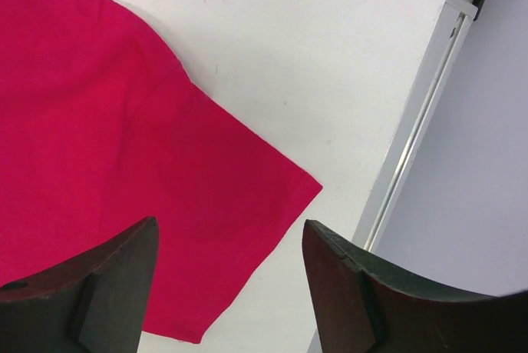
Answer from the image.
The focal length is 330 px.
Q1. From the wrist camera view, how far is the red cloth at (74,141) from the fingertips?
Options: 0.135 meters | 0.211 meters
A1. 0.135 meters

